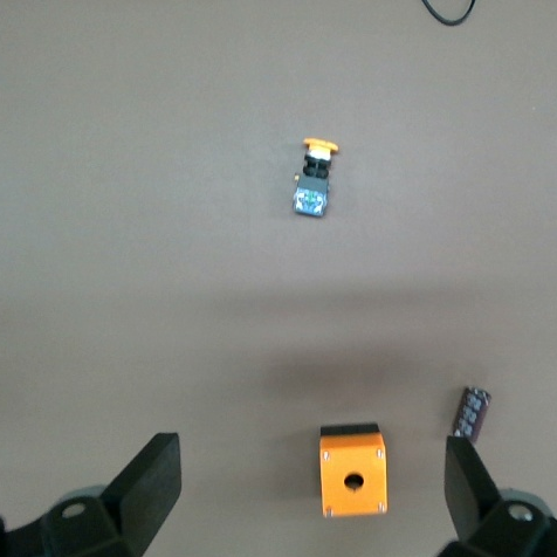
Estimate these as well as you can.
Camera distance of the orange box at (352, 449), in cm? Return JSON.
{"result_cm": 49.8}
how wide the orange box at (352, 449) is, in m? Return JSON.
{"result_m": 0.071}
